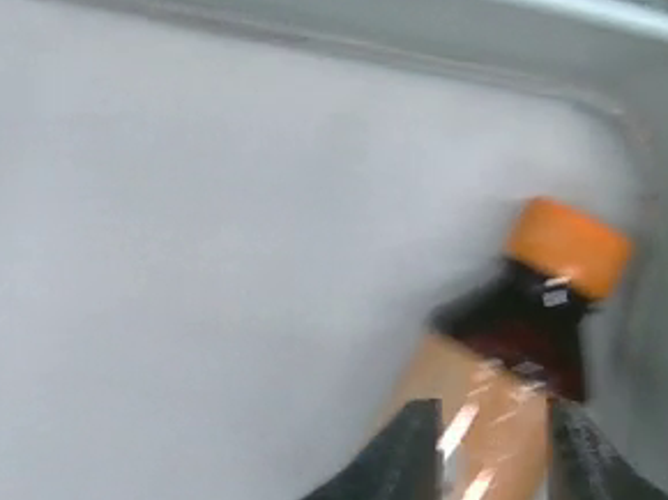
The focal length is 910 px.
[INFO] lens-to-pixel x=422, y=21 distance: 20.0 cm
[INFO] more remote of pixel x=321, y=360 and pixel x=484, y=415: pixel x=321, y=360
[INFO] further back: pixel x=383, y=448 or pixel x=183, y=286: pixel x=183, y=286
[INFO] measured depth of pixel x=521, y=307: 20.7 cm
[INFO] pixel x=606, y=358 camera range: 24.0 cm
